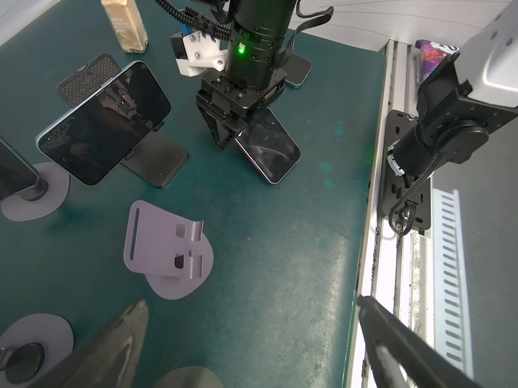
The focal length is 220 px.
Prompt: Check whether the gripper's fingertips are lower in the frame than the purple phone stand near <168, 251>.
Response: yes

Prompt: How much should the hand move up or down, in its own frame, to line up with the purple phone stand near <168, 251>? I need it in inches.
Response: down by 2.3 in

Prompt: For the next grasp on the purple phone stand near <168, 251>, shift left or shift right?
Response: left

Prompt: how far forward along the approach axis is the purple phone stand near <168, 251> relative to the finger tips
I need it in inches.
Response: 3.9 in

